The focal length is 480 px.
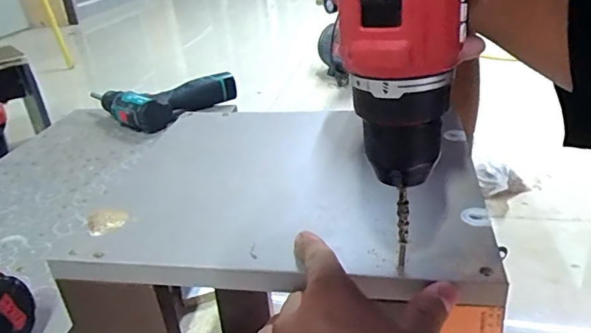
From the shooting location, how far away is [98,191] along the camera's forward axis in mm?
617

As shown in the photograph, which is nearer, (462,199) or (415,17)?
(415,17)

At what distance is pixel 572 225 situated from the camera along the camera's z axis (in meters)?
0.816

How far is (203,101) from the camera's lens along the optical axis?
2.760 feet

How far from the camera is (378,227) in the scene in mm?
326

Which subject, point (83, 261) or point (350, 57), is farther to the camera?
point (83, 261)

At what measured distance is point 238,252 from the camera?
0.316m

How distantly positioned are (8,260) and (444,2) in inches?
19.38

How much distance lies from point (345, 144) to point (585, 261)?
1.723 ft

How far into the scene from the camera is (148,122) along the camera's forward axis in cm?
76.0

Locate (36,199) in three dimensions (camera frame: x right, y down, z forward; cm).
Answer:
(-32.8, 4.2, 61.4)

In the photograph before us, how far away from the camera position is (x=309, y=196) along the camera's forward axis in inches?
14.90

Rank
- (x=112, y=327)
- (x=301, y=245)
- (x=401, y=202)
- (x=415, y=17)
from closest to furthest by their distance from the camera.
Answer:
(x=415, y=17) → (x=401, y=202) → (x=301, y=245) → (x=112, y=327)

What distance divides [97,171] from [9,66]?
0.642m

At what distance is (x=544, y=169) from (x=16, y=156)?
930mm

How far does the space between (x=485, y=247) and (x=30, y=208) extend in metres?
0.533

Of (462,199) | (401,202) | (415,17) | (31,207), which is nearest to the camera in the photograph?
(415,17)

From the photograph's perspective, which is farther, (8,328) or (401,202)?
(8,328)

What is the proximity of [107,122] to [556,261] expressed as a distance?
2.551ft

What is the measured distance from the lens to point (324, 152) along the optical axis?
43.7 centimetres

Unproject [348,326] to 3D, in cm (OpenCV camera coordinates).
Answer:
(2.4, 7.2, 21.7)

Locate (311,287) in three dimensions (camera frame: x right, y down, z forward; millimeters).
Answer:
(8, 60, 239)

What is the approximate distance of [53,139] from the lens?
2.563 ft
